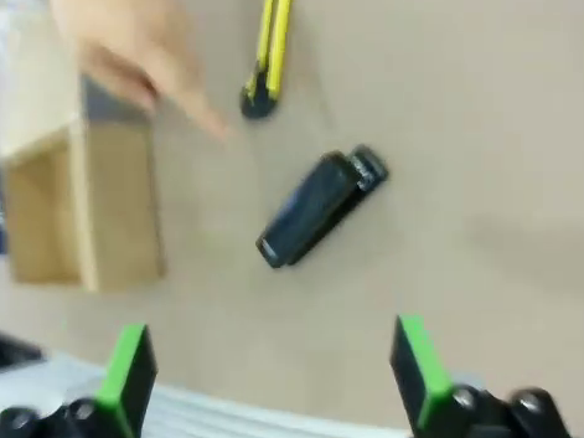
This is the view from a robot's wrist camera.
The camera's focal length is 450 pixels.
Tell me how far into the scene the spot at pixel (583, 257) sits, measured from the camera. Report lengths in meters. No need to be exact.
0.26 meters

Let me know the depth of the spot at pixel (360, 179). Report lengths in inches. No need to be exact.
12 inches

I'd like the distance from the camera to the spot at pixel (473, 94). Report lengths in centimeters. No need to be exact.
29 centimeters

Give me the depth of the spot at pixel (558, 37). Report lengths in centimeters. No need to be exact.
25 centimeters

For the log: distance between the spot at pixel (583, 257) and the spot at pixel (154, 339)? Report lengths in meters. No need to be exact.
0.45 meters

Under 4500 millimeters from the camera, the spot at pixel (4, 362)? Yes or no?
yes

